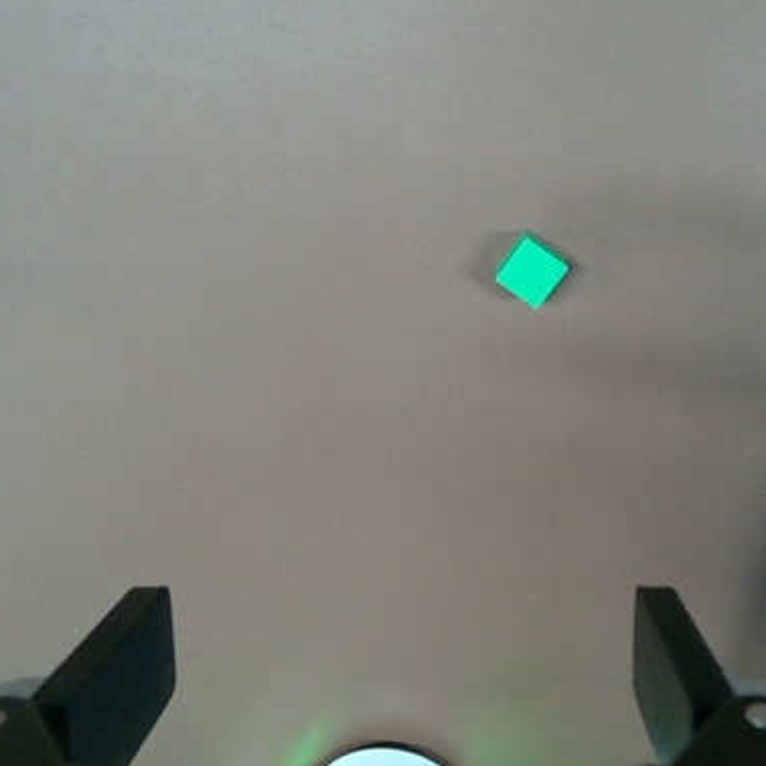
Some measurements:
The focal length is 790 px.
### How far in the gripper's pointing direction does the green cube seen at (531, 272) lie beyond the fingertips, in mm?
376

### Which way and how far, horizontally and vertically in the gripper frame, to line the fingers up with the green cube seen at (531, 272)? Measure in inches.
right by 2.4, up by 3.0

